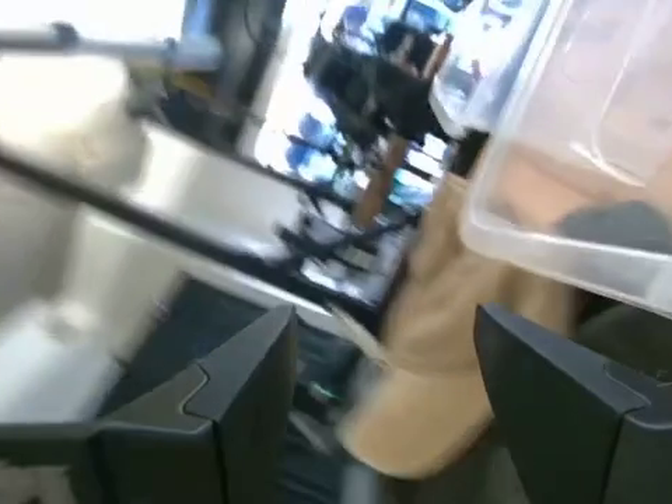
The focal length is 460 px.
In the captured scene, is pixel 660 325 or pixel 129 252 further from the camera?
pixel 129 252

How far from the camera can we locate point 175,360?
3.084m

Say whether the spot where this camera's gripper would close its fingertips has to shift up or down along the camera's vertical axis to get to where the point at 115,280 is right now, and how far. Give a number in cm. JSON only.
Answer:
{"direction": "down", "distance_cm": 19.6}

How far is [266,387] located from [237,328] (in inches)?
139.33

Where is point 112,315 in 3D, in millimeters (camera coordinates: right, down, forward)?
(-1685, 482, 3483)

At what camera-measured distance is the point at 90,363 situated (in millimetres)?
3244

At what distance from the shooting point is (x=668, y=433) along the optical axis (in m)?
0.052

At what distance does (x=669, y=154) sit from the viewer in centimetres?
30.6

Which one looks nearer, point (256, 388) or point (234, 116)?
point (256, 388)

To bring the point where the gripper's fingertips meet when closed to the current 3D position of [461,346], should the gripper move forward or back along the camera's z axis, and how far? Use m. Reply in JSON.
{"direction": "forward", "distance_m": 0.203}

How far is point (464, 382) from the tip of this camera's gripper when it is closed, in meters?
0.223

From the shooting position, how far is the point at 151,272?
136.68 inches

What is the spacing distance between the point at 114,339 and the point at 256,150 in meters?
1.775

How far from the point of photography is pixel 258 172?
11.273ft

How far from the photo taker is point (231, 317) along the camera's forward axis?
11.673 feet

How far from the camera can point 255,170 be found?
11.252 ft

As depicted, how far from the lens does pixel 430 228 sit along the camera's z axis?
1.902 feet

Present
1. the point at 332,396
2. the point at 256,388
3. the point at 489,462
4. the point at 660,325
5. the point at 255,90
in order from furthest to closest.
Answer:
the point at 255,90, the point at 332,396, the point at 489,462, the point at 660,325, the point at 256,388

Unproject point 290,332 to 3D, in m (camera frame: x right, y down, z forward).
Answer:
(-0.009, 0.016, 0.090)

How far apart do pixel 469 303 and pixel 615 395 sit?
0.825 ft

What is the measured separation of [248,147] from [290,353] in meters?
3.445

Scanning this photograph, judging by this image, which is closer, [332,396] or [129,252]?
[332,396]

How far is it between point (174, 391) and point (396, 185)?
1774mm

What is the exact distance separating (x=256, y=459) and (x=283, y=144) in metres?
3.409

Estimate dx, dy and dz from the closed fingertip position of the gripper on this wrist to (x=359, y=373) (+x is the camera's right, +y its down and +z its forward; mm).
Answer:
(32, 221, 790)

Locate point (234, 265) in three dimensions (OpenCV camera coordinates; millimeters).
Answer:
(-178, 24, 810)

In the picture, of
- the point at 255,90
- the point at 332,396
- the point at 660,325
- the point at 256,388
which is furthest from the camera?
the point at 255,90
